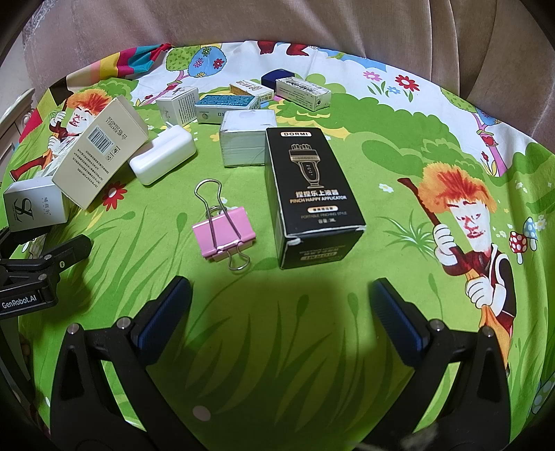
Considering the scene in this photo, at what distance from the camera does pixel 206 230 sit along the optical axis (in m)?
0.119

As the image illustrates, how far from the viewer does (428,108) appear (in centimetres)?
23.8

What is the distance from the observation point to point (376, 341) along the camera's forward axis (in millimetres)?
92

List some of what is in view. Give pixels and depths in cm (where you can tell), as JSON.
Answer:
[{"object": "white logo box", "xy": [35, 207]}, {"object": "white charger", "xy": [162, 158], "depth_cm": 15.6}, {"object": "pink binder clip", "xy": [223, 230], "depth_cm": 11.9}, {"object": "grey-white box", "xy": [244, 138], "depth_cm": 15.3}, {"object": "black DORMI box", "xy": [310, 194], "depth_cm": 10.1}]

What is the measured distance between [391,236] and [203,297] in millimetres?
125

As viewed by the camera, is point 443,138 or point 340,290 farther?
point 443,138

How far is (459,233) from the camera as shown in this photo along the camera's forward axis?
13.2 centimetres

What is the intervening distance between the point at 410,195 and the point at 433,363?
14.3cm

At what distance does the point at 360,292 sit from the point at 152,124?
1.009 feet

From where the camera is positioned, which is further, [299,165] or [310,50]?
[310,50]

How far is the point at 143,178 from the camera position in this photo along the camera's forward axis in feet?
0.500

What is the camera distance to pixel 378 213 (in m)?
0.144

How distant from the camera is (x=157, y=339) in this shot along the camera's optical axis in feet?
0.221

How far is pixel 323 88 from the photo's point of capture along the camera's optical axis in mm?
234

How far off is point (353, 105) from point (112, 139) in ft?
0.934

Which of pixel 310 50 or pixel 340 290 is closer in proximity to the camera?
pixel 340 290

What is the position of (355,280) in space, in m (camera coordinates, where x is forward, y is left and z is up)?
(0.115, -0.044, -0.037)

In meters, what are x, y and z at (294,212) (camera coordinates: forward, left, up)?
(0.094, -0.006, 0.002)
